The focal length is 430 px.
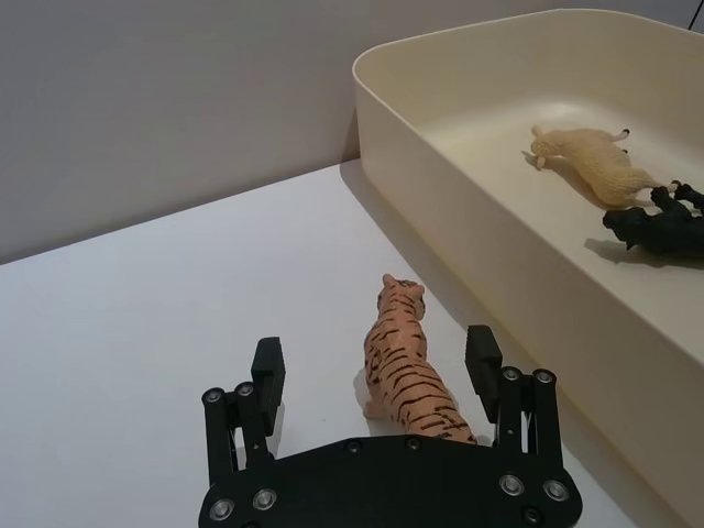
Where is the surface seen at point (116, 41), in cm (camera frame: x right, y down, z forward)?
(-11.3, -10.8, 20.6)

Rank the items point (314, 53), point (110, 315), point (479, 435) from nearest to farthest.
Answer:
point (479, 435) < point (110, 315) < point (314, 53)

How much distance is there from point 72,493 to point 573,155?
36.0 centimetres

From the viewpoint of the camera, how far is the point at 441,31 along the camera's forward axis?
28.6 cm

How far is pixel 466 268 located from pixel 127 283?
19.5cm

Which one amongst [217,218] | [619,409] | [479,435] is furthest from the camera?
[217,218]

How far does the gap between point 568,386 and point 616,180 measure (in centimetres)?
17.0

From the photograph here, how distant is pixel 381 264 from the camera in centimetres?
27.5

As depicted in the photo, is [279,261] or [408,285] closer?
[408,285]

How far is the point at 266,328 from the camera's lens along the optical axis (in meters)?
0.24

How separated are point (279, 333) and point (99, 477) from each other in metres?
0.10

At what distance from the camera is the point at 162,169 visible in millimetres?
263

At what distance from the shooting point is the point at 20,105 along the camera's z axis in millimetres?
204

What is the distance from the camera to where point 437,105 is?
32.5cm

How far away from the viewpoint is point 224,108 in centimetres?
25.5

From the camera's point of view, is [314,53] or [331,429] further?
[314,53]

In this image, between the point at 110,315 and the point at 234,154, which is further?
the point at 234,154

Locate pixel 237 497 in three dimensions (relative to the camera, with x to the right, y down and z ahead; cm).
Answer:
(-2.9, 5.8, 10.8)

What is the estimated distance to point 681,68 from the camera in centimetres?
31.9

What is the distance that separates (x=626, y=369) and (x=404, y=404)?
0.08 meters

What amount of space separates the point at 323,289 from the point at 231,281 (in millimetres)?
55

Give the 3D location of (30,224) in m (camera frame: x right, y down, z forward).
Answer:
(-0.185, -0.024, 0.247)

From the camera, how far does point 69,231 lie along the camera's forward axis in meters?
0.26
